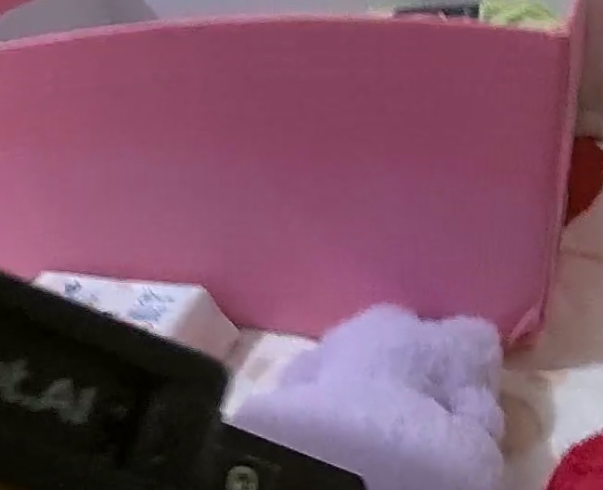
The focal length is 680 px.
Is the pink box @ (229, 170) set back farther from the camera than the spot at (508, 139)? Yep
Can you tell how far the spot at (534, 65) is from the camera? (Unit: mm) 147
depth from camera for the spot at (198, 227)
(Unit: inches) 8.4
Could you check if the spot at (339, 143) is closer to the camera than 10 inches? Yep
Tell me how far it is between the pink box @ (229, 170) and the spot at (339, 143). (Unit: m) 0.035
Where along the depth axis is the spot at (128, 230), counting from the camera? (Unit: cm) 22.6
